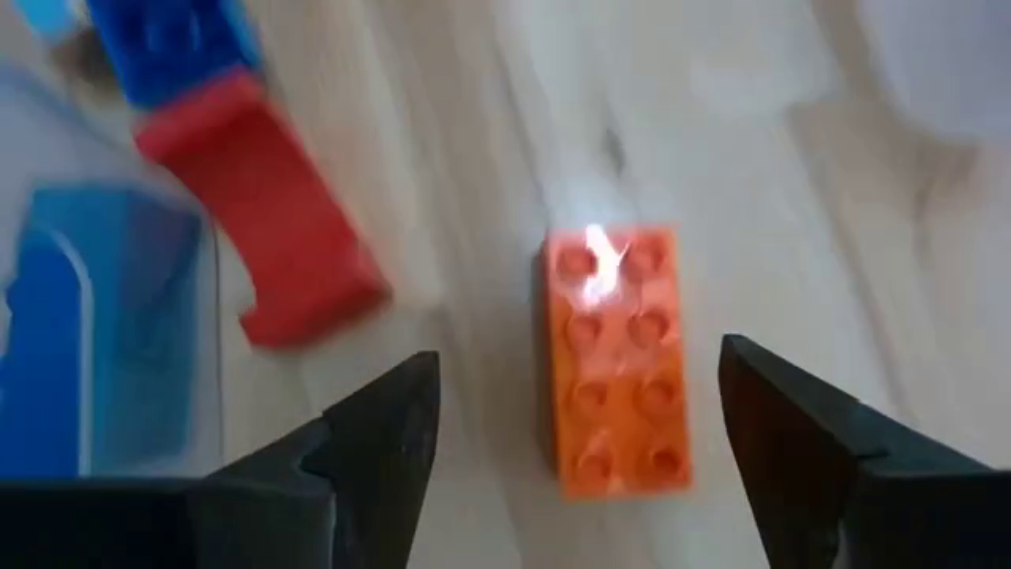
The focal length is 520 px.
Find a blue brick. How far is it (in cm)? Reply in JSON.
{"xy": [160, 40], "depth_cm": 12.9}
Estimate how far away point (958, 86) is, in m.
0.151
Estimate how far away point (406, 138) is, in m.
0.150
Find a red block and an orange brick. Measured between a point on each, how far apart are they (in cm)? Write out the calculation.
Red block: at (261, 223), depth ≈ 12.8 cm
Orange brick: at (616, 356), depth ≈ 11.9 cm
Difference across the image ≈ 9.3 cm
Depth difference = 12.8 - 11.9 = 0.9 cm
Straight-line distance = √(difference across the image² + depth difference²) = √(9.3² + 0.9²) = 9.3 cm
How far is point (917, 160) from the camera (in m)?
0.149
